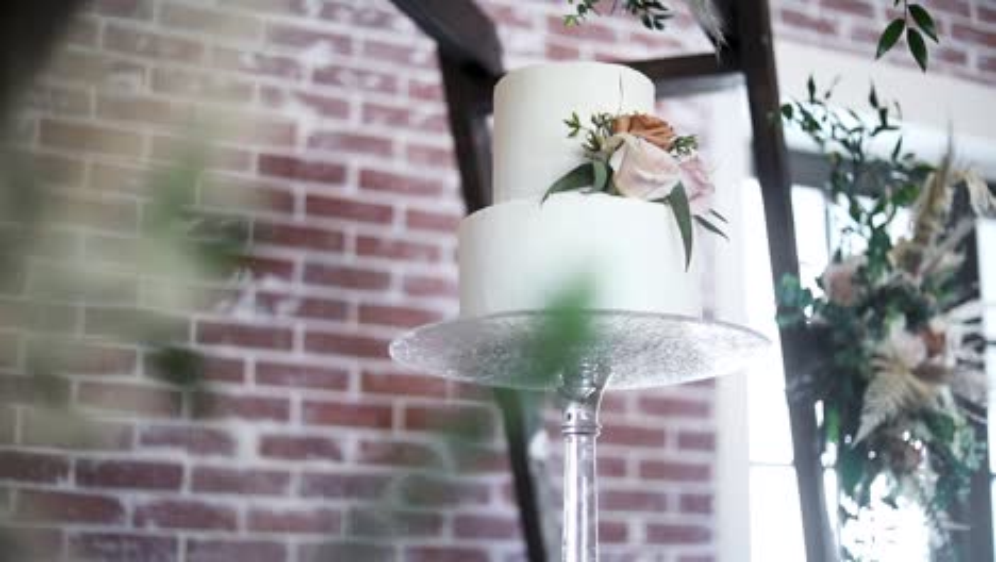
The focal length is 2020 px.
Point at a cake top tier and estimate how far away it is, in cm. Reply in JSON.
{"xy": [545, 118], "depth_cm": 193.9}
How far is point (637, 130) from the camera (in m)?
1.89
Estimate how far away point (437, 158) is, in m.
2.89
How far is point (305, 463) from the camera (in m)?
2.68
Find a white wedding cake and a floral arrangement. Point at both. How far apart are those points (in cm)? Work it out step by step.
White wedding cake: at (567, 222), depth ≈ 188.0 cm
Floral arrangement: at (643, 169), depth ≈ 187.6 cm
Offset across the image ≈ 8.6 cm
Depth offset = 188.0 − 187.6 = 0.4 cm
Distance = √(offset across the image² + depth offset²) = √(8.6² + 0.4²) = 8.6 cm
